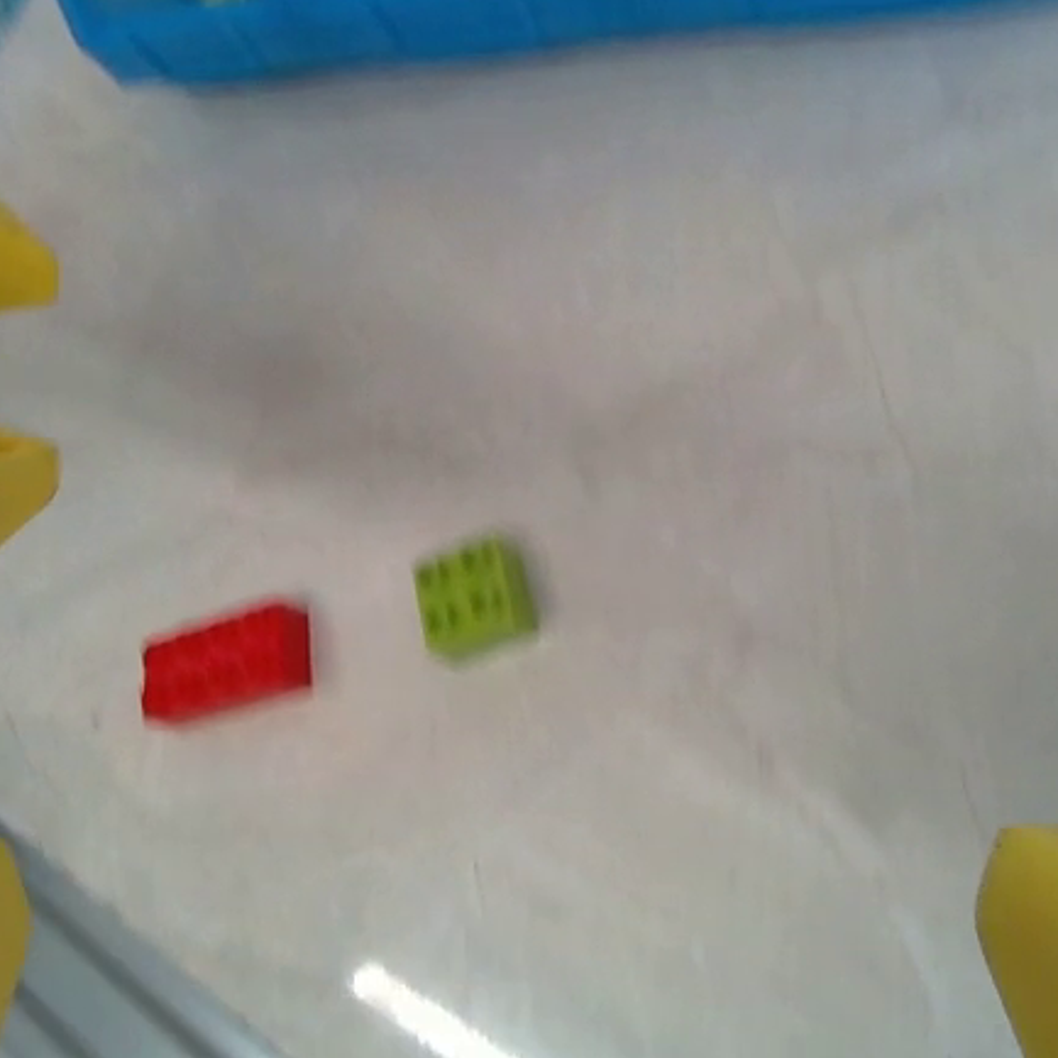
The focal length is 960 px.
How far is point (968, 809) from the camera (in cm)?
23.7
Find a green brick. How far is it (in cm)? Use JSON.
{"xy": [475, 599], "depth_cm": 30.2}
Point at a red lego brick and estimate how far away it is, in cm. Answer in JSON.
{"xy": [240, 660], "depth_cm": 33.9}
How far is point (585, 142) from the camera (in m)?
0.376
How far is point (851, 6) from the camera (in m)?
0.308
